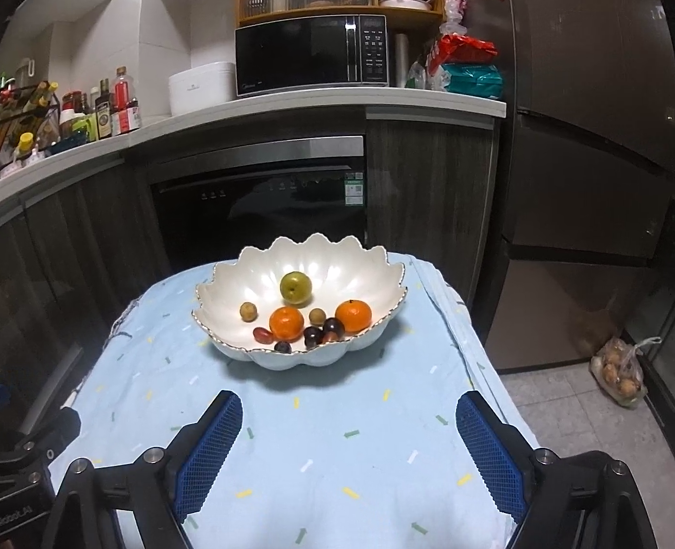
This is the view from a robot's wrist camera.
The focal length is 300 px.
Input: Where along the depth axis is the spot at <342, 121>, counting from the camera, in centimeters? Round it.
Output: 63 cm
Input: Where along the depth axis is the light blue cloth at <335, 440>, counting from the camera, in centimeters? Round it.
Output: 25 cm
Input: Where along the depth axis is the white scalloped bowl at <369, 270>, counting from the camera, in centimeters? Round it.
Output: 46 cm
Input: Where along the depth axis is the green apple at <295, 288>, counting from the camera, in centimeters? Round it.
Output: 42 cm
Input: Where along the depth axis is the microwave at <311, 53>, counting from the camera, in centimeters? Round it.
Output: 69 cm
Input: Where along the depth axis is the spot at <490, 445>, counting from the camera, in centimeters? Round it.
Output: 7 cm
